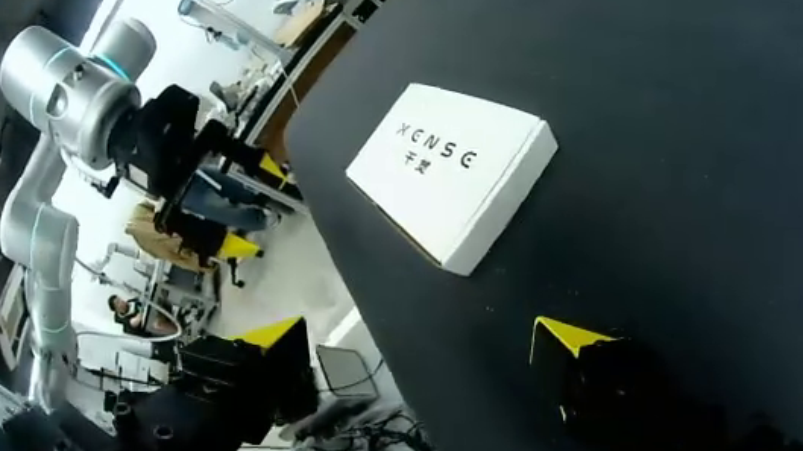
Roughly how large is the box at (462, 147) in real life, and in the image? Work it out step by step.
Real size: about 14.7 cm
Opposite edges: (401, 230), (496, 103)
Size in the image = sqrt((496 - 401)^2 + (230 - 103)^2) = 159 px
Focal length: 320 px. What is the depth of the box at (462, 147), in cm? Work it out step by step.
Depth = focal length * real size / size in the image = 320 * 14.7 / 159 = 29.6 cm
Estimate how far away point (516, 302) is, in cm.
23.5
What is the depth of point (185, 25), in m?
2.06
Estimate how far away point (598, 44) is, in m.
0.28
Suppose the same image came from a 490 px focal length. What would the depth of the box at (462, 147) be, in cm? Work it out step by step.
Depth = focal length * real size / size in the image = 490 * 14.7 / 159 = 45.3 cm
